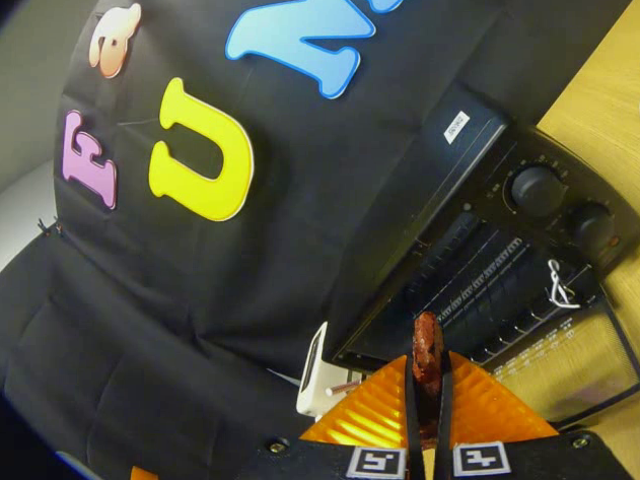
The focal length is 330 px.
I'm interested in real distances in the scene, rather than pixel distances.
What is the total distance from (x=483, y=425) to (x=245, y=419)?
133.1 cm

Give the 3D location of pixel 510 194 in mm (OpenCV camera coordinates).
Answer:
(120, -33, 180)

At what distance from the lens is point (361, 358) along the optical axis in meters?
0.347

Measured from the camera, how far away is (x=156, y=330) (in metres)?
1.076

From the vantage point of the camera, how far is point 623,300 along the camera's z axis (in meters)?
0.181

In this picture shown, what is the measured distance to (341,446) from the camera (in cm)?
6.8

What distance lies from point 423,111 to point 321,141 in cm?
19.4

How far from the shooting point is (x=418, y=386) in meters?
0.107

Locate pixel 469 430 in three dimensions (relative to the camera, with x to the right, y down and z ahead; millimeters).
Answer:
(36, 63, 72)

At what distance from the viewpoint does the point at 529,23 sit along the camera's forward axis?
0.328 meters

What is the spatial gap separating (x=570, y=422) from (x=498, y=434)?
198 millimetres

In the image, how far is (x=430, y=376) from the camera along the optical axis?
0.350ft

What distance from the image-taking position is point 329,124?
0.552 meters

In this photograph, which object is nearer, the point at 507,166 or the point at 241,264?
the point at 507,166

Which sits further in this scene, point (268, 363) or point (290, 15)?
point (268, 363)

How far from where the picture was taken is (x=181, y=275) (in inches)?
35.21

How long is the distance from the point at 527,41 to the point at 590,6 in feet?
0.504

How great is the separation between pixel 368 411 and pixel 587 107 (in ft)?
1.586

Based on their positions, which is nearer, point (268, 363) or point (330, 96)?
point (330, 96)

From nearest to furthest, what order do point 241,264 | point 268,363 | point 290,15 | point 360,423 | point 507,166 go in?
point 360,423 < point 507,166 < point 290,15 < point 241,264 < point 268,363

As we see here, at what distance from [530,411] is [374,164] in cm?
54.2

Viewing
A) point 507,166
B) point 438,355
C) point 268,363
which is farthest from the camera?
point 268,363

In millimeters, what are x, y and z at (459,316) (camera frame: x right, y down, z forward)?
(170, 112, 375)
